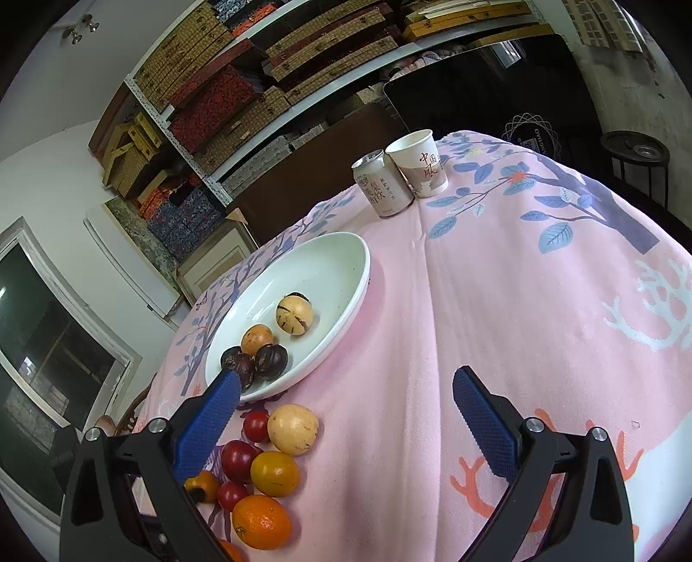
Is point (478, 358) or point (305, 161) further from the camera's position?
point (305, 161)

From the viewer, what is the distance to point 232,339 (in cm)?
36.1

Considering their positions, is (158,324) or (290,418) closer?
(290,418)

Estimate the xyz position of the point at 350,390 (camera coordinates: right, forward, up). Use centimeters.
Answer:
(0.2, 20.5, -7.6)

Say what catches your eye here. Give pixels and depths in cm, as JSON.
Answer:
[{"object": "pale round fruit", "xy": [293, 429], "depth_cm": 17.2}]

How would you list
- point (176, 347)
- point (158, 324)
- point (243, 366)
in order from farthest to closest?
point (158, 324) → point (176, 347) → point (243, 366)

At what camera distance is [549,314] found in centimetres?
13.6

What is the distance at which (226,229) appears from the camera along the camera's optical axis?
3.989ft

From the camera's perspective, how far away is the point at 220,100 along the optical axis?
2.608ft

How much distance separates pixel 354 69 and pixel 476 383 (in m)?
1.20

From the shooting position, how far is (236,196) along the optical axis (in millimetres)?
1206

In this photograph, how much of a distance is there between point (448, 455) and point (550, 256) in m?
0.16

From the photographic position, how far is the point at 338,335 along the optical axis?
0.22 m

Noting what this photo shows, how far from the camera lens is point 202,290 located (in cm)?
139.7

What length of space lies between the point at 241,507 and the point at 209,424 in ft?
0.37

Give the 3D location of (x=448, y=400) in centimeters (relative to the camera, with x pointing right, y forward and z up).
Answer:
(6.3, 14.9, -6.6)

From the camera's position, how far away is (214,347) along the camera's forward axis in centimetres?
34.0

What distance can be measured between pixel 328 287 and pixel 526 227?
232 millimetres
